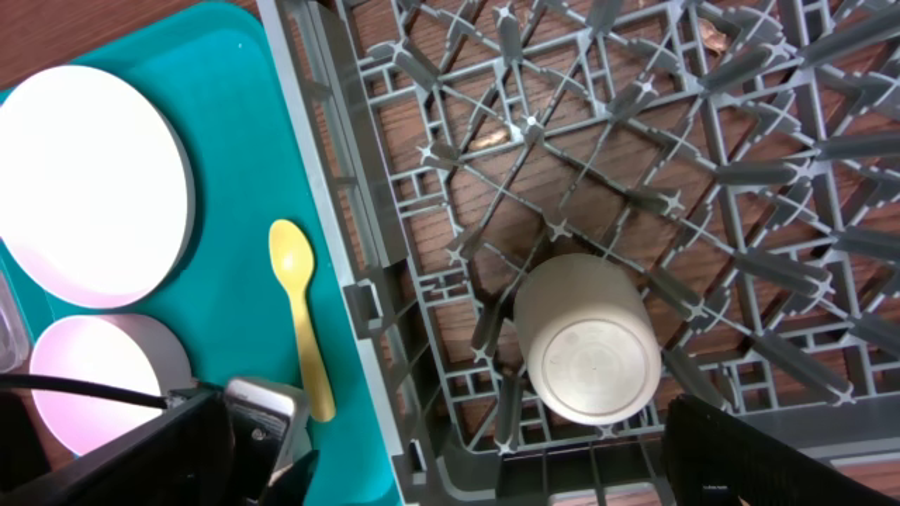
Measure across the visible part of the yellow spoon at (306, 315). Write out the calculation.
Physical span: about 15.7 cm
Endpoints: (283, 220), (332, 418)
Span in pixels = sqrt((332 - 283)^2 + (418 - 220)^2) = 204 px
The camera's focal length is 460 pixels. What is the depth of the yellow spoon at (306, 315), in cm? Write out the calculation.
Distance from the camera = focal length * physical span / span in pixels = 460 * 15.7 / 204 = 35.4 cm
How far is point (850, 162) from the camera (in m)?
0.257
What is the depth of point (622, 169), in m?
0.290
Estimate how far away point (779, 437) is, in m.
0.261
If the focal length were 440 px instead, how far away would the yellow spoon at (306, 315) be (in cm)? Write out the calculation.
Distance from the camera = focal length * physical span / span in pixels = 440 * 15.7 / 204 = 33.9 cm
